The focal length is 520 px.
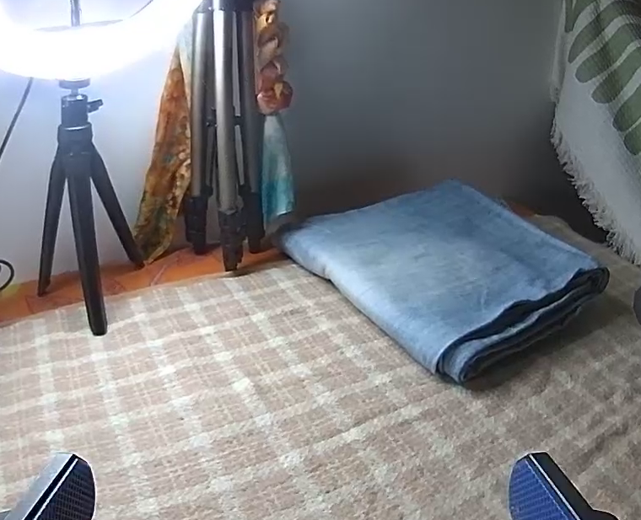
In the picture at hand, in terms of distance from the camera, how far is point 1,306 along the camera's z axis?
1.381 ft

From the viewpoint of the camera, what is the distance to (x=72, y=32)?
332 millimetres

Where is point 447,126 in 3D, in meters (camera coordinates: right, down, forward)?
(0.163, -0.173, 0.641)

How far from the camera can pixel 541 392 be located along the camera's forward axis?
0.35 meters

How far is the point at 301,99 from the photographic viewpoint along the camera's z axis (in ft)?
1.74

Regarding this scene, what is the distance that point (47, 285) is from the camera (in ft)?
1.48

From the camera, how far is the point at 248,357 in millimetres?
378

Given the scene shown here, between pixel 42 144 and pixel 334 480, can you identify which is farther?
pixel 42 144

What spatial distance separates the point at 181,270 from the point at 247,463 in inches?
9.96

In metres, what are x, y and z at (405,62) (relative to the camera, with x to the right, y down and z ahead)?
(0.099, -0.230, 0.568)

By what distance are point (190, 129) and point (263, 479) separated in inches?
13.00

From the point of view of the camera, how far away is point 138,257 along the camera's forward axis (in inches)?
19.64

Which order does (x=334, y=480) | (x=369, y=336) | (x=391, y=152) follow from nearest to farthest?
(x=334, y=480)
(x=369, y=336)
(x=391, y=152)

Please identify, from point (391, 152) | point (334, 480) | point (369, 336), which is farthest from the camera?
point (391, 152)

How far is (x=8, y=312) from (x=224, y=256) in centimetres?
21.5

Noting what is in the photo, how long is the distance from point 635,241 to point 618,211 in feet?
0.15

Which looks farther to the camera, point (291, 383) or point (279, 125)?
point (279, 125)

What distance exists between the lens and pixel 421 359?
36.9 cm

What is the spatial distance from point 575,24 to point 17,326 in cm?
77.8

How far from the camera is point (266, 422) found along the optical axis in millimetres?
319

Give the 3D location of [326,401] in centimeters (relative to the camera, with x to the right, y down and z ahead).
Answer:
(0.5, 9.5, 34.0)

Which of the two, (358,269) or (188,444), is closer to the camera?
(188,444)

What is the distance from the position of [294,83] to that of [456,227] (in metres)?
0.22
